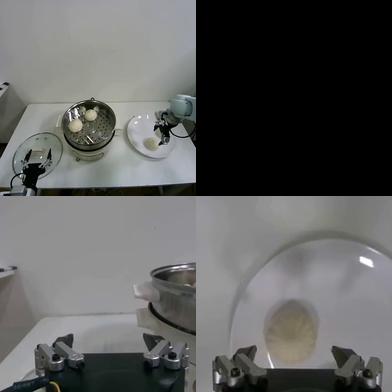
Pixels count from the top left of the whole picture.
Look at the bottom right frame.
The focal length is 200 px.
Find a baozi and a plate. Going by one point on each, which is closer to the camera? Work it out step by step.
Baozi: at (290, 332), depth ≈ 27.9 cm
Plate: at (380, 306), depth ≈ 33.2 cm
Compare the depths: 27.9 < 33.2
Closer: baozi
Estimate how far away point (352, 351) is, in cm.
20.0
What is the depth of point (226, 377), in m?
0.148
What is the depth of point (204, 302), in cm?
31.7
